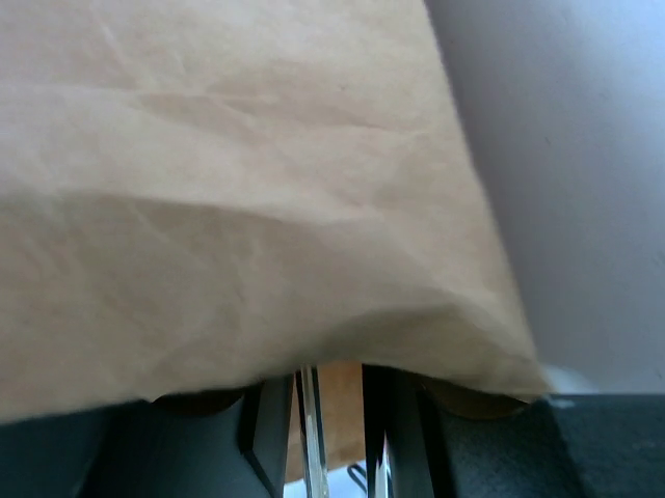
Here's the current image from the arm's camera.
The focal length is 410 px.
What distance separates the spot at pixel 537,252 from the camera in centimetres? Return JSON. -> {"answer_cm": 13.3}
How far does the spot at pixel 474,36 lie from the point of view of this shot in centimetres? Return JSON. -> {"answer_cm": 13.3}
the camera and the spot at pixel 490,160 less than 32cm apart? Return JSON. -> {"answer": true}
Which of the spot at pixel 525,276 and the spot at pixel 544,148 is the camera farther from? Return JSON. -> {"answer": "spot at pixel 525,276"}
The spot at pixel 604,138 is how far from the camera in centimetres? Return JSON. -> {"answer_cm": 9.8}
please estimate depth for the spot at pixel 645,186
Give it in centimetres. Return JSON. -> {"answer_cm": 9.2}
